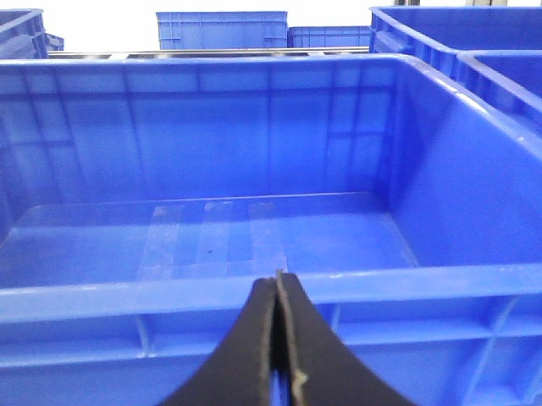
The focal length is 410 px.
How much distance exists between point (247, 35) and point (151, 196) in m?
0.870

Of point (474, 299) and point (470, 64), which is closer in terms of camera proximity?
point (474, 299)

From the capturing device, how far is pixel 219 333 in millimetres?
154

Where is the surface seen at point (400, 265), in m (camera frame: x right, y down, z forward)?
(0.114, 0.065, 0.378)

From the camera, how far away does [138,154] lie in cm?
43.3

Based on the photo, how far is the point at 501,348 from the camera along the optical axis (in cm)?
16.8

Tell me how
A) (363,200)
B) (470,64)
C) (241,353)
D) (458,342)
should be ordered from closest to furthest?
(241,353) < (458,342) < (470,64) < (363,200)

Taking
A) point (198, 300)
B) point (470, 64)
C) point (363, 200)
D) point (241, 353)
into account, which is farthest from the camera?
point (363, 200)

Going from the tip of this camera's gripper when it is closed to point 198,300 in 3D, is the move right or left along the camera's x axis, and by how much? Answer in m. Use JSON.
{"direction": "left", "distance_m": 0.026}

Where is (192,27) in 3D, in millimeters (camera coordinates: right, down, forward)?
(-232, -474, 1186)

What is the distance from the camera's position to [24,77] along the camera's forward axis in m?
0.385

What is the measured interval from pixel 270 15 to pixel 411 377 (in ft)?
3.812

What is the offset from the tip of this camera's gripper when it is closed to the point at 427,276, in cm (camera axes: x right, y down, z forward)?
(5.3, -0.3, 2.9)

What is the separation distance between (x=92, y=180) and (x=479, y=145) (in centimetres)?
37.1

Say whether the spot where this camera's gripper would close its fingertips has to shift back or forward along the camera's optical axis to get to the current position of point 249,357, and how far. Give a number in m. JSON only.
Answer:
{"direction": "back", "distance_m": 0.042}

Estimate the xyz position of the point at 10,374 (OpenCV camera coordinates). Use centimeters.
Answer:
(-10.3, 7.0, 16.3)

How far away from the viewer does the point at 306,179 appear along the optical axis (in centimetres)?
46.5

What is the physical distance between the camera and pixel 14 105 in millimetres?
399

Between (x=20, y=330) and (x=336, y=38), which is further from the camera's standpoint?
(x=336, y=38)

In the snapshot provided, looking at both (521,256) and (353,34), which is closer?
(521,256)

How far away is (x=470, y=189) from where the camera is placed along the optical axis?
0.293 meters

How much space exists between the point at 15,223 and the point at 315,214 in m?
0.308

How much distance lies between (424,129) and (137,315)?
0.967 feet

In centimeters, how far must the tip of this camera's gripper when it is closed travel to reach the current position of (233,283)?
3.0

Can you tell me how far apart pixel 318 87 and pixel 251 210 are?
14.7 centimetres

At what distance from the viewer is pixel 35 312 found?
0.450 feet

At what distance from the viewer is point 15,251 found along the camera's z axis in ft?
1.299
